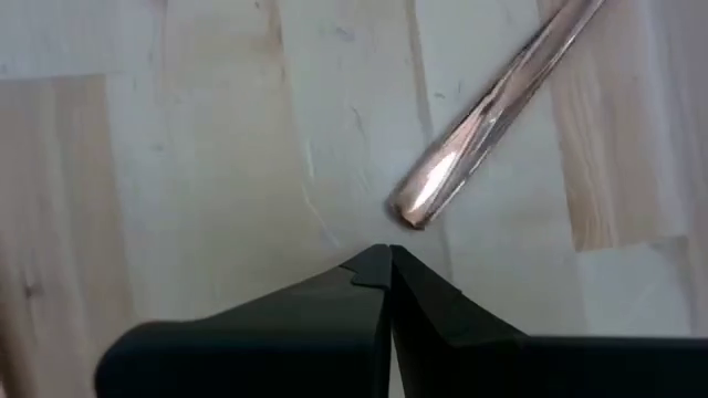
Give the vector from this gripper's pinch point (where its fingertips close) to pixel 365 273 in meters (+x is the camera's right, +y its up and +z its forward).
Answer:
(-0.008, 0.002, -0.027)

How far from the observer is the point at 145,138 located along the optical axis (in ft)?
0.27

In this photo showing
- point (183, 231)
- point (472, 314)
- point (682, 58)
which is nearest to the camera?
point (472, 314)

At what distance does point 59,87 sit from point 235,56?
39 millimetres

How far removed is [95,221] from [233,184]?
0.03m

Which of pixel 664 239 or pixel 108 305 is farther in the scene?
pixel 664 239

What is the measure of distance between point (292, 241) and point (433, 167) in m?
0.04

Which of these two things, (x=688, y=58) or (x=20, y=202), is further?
(x=688, y=58)

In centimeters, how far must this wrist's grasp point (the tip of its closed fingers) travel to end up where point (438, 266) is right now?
1.7

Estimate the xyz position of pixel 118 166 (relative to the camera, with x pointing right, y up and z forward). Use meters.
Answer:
(-0.053, 0.008, 0.081)

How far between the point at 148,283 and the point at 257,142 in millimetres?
43

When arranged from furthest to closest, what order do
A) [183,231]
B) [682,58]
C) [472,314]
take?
[682,58] → [183,231] → [472,314]

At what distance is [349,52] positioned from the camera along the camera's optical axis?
9.1 centimetres

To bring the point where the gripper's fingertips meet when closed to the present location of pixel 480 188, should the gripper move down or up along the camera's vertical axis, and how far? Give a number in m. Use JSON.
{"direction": "up", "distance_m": 0.022}

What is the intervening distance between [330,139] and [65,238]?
6.4 cm

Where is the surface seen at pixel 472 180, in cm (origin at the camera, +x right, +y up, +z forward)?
(3.2, 0.5, 9.8)

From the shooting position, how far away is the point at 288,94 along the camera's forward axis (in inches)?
3.47

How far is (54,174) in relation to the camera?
0.08 metres

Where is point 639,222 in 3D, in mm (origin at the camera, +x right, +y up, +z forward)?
(84, -6, 104)

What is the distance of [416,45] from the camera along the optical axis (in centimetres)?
9.3

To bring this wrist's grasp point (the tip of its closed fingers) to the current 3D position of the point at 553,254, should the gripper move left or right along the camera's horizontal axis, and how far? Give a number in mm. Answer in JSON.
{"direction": "right", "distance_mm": 46}

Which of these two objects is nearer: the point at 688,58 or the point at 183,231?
the point at 183,231

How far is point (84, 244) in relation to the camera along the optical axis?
0.08 meters

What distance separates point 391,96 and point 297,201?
0.04 m

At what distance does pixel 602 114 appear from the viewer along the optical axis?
102 millimetres

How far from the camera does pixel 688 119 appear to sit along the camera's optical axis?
0.353 feet

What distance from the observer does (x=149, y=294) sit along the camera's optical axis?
0.09 meters
